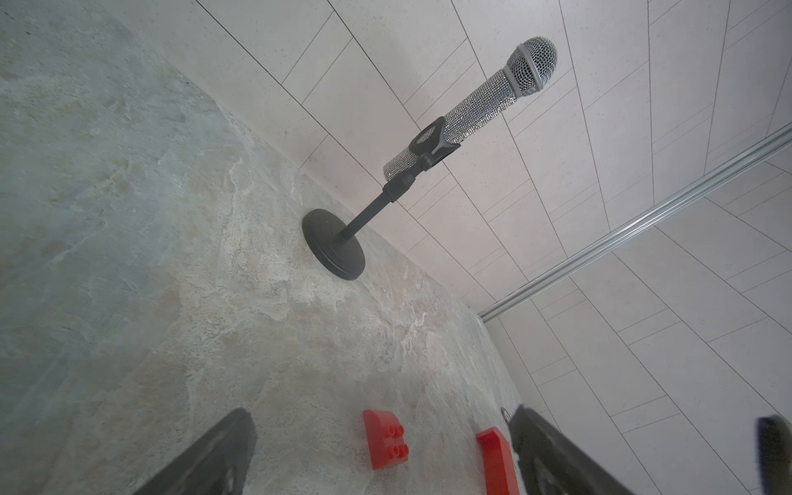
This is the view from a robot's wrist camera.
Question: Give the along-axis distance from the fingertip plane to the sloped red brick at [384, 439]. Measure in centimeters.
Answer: About 8.9 centimeters.

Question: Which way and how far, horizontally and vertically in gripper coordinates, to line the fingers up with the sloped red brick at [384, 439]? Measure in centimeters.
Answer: 0.1 centimeters left; 15.4 centimeters down.

